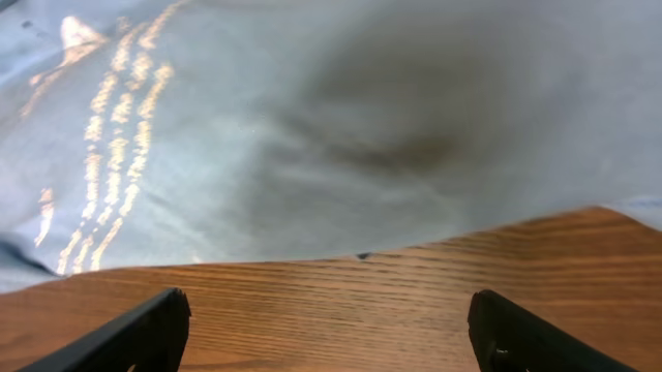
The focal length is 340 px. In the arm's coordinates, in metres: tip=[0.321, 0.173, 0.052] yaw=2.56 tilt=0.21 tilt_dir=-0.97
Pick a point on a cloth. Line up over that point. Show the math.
Cloth: pixel (233, 130)
Where the gripper would land: (355, 215)
Gap right in the picture: about -0.057 m
Gap up in the picture: about 0.037 m
Picture right, in the arm's axes = (cos(yaw), sin(yaw)) = (cos(2.56), sin(2.56)) = (-0.836, 0.549)
Picture up, in the arm's axes = (-sin(yaw), cos(yaw)) = (-0.549, -0.836)
Move = gap right * picture right + gap up * picture up = -0.057 * (-0.836, 0.549) + 0.037 * (-0.549, -0.836) = (0.027, -0.062) m
Goal = tip + move = (0.321, 0.173) + (0.027, -0.062) = (0.348, 0.111) m
Length of the move = sqrt(0.027^2 + (-0.062)^2) = 0.068 m
Lined up before the move (within 0.02 m)? 0.068 >= 0.02, so no
